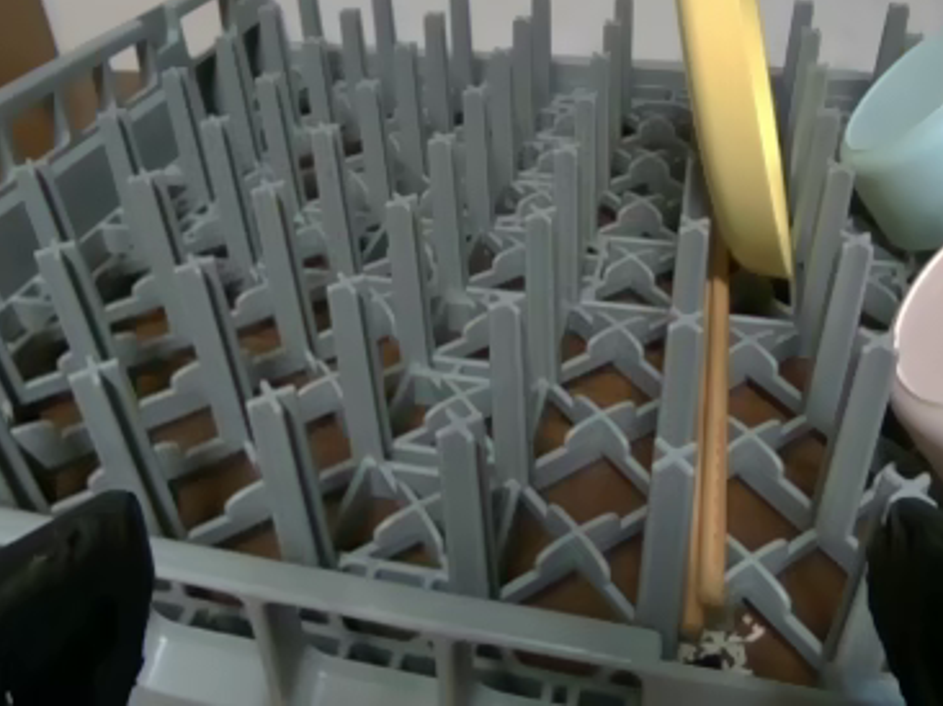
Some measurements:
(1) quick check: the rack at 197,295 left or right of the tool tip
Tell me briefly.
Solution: Left.
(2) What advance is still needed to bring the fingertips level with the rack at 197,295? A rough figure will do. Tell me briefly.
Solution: Roughly 169 mm ahead of the tips.
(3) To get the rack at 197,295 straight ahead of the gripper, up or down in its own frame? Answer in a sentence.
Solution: It's down in the gripper's frame.
